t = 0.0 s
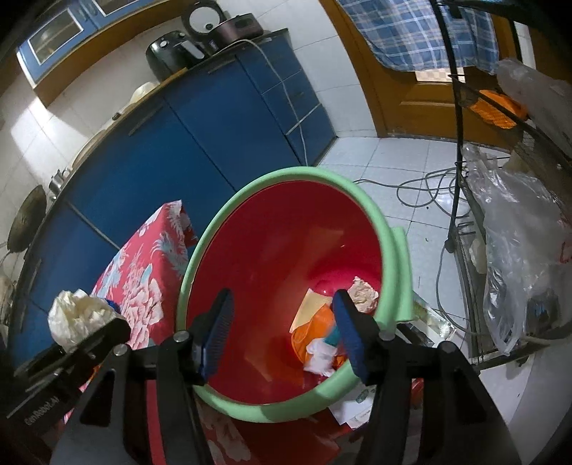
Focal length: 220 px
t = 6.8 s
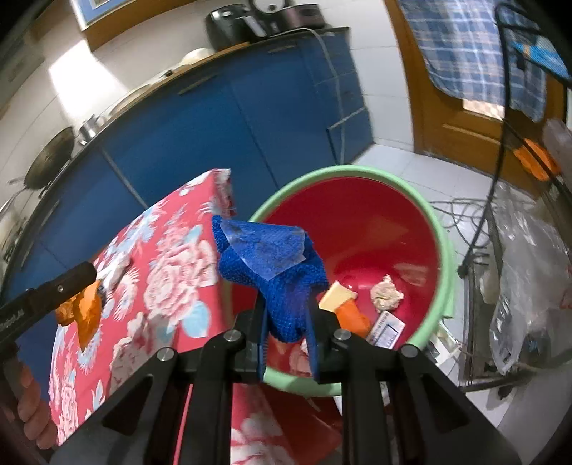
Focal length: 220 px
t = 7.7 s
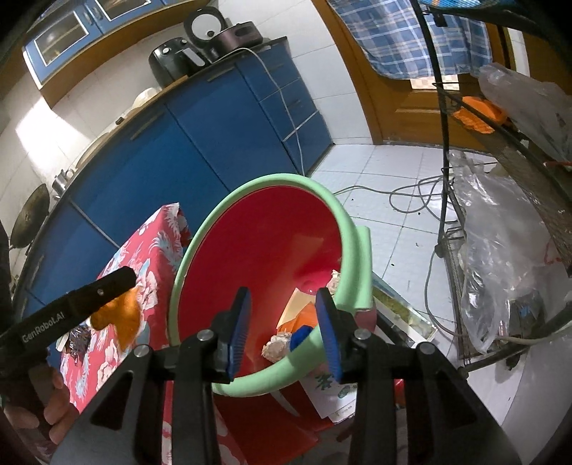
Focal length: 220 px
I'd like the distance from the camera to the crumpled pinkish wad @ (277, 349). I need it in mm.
About 311mm.
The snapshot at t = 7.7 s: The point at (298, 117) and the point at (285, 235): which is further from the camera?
The point at (298, 117).
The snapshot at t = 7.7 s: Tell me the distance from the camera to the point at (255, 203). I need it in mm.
About 299mm.
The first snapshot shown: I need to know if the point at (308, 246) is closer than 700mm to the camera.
Yes.
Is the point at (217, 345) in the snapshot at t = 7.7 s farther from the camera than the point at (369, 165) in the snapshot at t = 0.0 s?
No.
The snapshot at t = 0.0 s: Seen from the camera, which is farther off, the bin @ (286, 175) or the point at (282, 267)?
The point at (282, 267).
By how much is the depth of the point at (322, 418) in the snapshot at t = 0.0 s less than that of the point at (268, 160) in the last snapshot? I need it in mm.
732mm.
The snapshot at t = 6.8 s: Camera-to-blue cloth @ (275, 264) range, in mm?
About 112mm.
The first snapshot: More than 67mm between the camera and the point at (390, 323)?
Yes.
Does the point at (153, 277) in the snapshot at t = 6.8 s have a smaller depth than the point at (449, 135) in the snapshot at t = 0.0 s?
Yes.
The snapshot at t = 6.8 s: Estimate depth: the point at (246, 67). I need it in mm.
About 609mm.
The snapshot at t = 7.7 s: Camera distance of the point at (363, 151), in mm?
About 1166mm.
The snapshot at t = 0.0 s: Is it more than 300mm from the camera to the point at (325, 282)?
Yes.
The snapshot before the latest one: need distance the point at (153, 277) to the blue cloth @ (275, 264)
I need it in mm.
About 213mm.
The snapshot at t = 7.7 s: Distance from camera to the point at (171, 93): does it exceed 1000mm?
No.
